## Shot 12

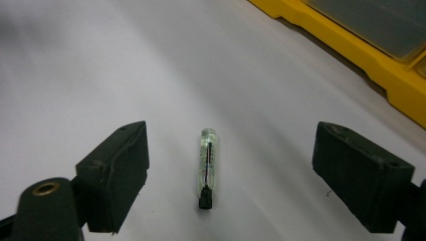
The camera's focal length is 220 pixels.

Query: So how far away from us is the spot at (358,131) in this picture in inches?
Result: 6.6 in.
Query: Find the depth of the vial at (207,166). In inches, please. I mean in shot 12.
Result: 5.5 in.
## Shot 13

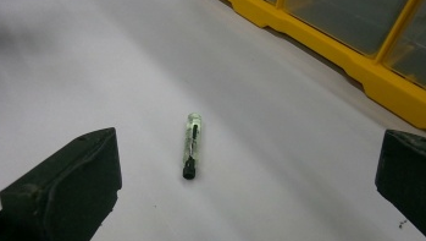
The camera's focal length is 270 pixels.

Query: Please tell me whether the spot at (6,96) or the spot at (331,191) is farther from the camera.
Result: The spot at (6,96).
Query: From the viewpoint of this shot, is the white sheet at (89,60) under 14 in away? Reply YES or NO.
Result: YES.
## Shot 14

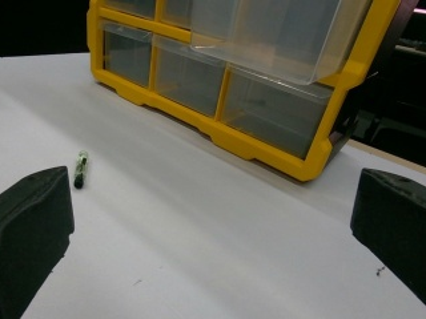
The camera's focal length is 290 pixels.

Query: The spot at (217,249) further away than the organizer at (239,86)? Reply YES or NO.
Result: NO.
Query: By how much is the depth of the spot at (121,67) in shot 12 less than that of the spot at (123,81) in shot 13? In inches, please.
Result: 1.8 in.
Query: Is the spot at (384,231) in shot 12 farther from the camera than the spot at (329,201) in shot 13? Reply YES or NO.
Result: NO.
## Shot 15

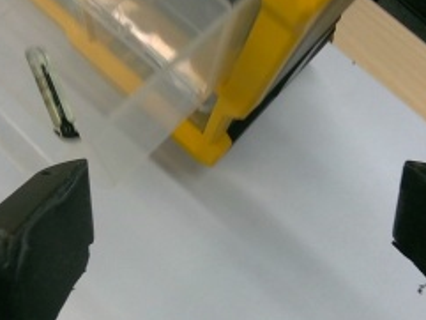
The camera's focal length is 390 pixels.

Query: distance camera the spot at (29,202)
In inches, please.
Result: 2.9 in.
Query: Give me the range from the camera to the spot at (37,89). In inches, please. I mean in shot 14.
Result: 16.1 in.
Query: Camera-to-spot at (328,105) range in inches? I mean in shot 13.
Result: 8.9 in.
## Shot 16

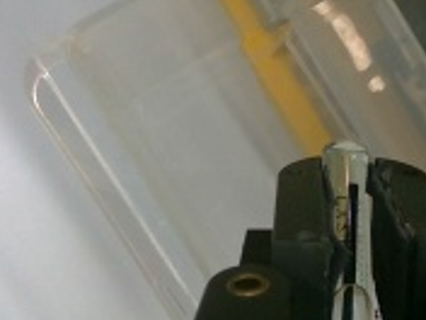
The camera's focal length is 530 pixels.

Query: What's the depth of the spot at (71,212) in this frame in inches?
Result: 12.0 in.
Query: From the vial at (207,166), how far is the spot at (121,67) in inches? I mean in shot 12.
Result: 4.7 in.
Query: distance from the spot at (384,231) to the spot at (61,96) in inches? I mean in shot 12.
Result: 8.2 in.
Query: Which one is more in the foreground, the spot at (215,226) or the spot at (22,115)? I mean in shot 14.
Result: The spot at (215,226).
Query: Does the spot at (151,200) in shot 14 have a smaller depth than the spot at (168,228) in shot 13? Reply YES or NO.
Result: NO.
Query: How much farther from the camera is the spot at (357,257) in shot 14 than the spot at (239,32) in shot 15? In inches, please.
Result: 4.2 in.
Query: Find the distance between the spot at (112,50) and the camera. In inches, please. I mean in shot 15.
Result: 11.4 in.
